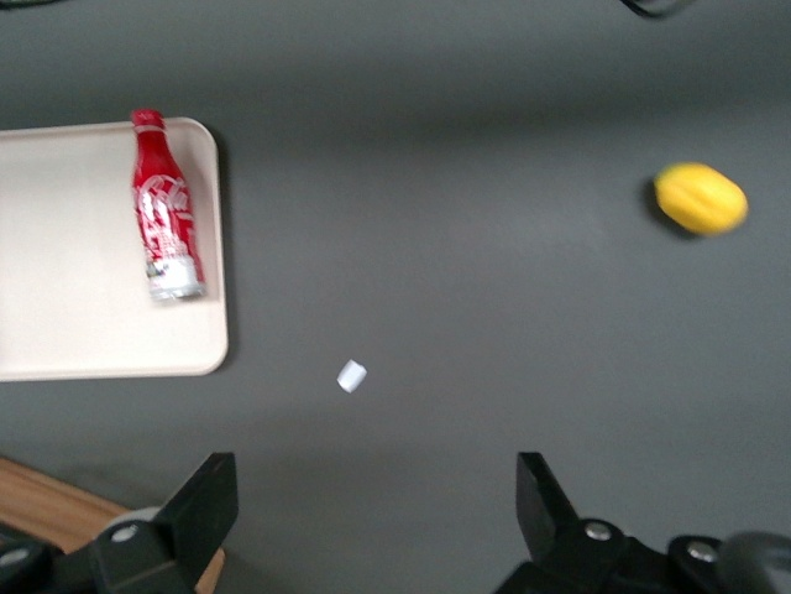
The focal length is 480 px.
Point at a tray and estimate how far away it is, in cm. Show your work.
Position in the image: (80, 316)
Edges: (106, 124), (114, 376)
Size in pixels = sqrt((114 - 106)^2 + (376 - 124)^2) = 252 px
Real size ≈ 27.4 cm
Depth = focal length * real size / size in pixels = 480 * 27.4 / 252 = 52.2 cm
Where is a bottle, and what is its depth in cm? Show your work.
Position in the image: (161, 192)
Edges: (147, 109), (178, 297)
Size in pixels = sqrt((178 - 147)^2 + (297 - 109)^2) = 191 px
Real size ≈ 18.9 cm
Depth = focal length * real size / size in pixels = 480 * 18.9 / 191 = 47.5 cm
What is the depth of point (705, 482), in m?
0.485
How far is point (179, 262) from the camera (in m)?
0.479
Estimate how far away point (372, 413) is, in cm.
50.1
